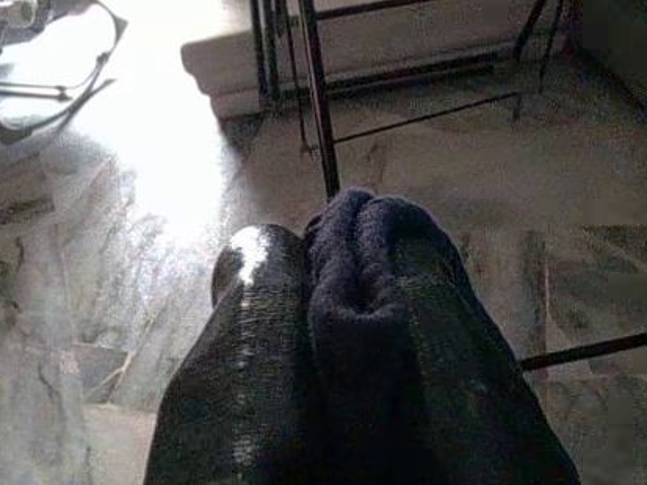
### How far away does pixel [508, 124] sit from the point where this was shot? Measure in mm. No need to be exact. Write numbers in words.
One thousand two hundred twenty-seven millimetres.

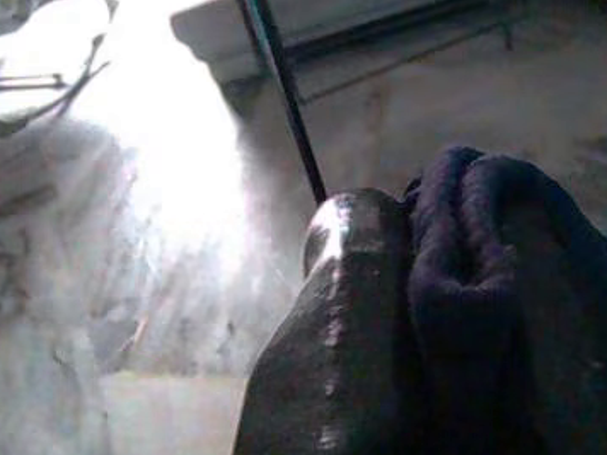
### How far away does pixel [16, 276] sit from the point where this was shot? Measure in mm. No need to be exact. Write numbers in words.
One thousand one hundred seventy-four millimetres.

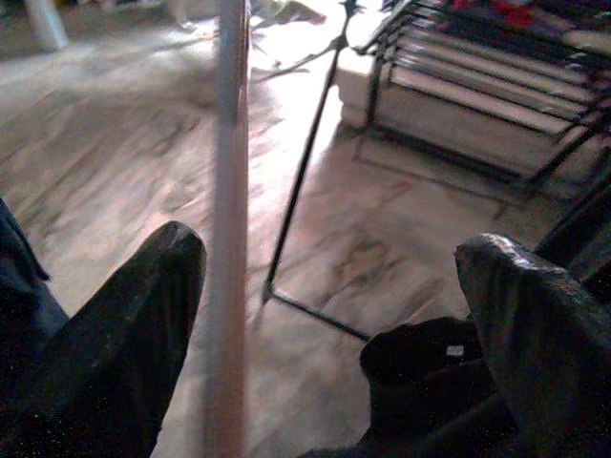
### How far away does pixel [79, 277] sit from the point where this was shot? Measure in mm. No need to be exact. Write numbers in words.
Eight hundred twenty-seven millimetres.

